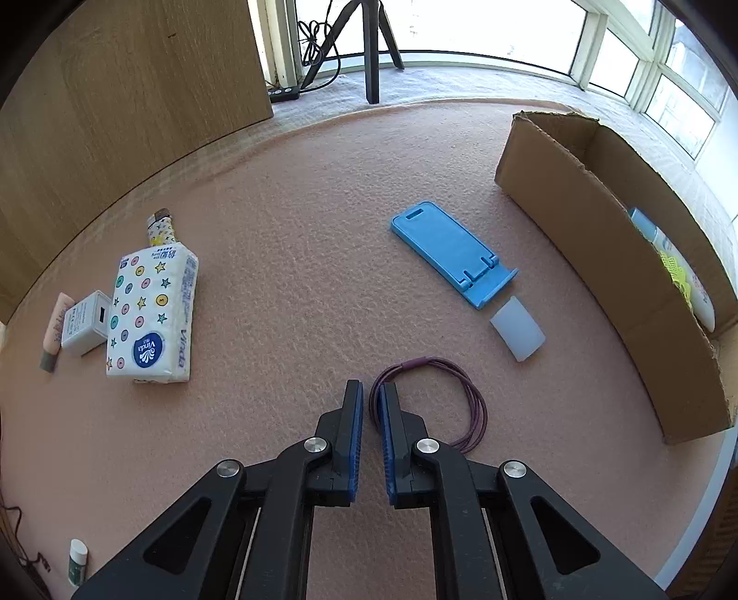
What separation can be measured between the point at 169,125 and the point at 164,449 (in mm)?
309

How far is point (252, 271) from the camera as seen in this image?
15.8cm

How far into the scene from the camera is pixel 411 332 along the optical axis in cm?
14.1

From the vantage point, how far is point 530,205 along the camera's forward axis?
17.0cm

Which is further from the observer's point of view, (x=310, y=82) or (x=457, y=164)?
(x=310, y=82)

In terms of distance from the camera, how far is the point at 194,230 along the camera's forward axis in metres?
0.177

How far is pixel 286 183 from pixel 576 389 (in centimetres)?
23.9

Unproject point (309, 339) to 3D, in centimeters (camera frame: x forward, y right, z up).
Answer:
(14.0, -3.1, -1.2)

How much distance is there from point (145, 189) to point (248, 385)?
26.8 cm

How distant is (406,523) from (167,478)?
0.125 meters

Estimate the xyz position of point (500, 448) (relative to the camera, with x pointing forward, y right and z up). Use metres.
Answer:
(0.115, 0.062, -0.064)

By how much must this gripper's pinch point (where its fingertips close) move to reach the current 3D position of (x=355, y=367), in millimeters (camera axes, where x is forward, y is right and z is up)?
(3, -7, 10)

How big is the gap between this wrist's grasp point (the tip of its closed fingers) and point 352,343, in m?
0.024

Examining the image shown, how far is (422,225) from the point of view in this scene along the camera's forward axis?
0.546 feet

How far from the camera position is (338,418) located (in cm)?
9.7

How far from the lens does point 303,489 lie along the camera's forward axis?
61 millimetres

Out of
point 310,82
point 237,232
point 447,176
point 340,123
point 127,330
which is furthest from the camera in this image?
point 310,82

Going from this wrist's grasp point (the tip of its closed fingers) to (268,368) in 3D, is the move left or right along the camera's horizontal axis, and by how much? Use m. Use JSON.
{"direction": "left", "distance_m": 0.051}

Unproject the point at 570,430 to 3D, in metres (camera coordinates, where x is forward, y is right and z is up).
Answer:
(0.116, 0.107, -0.062)

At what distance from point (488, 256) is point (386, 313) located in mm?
72

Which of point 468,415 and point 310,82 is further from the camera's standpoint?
point 310,82

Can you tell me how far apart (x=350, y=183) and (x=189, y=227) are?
0.129 metres

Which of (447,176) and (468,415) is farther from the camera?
(447,176)

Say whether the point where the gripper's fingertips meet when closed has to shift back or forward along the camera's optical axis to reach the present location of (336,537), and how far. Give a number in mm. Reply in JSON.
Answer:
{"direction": "back", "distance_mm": 32}

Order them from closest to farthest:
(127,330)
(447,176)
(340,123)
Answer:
(127,330)
(447,176)
(340,123)

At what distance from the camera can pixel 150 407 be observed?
0.121 m

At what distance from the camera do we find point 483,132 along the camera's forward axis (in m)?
0.235
